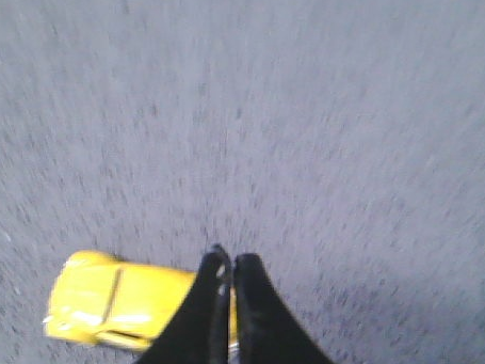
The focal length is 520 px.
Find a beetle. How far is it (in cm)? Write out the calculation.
Location: (116, 303)
Edges: (109, 343), (127, 261)
Size in pixels = √((127 − 109)² + (343 − 261)²) = 84 px
Real size ≈ 4.5 cm
Distance from the camera = focal length × real size ÷ size in pixels = 520 × 4.5 ÷ 84 = 27.9 cm
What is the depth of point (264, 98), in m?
0.38
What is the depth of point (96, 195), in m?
0.34
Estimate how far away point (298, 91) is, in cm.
38.8
